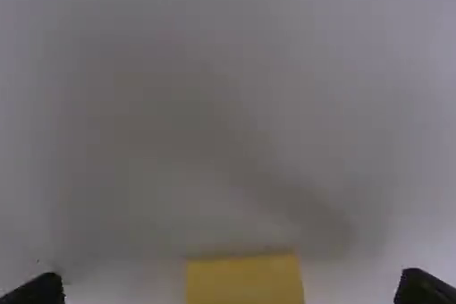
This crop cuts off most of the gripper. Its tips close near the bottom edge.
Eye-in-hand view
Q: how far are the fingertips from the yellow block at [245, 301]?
Approximately 0.5 centimeters
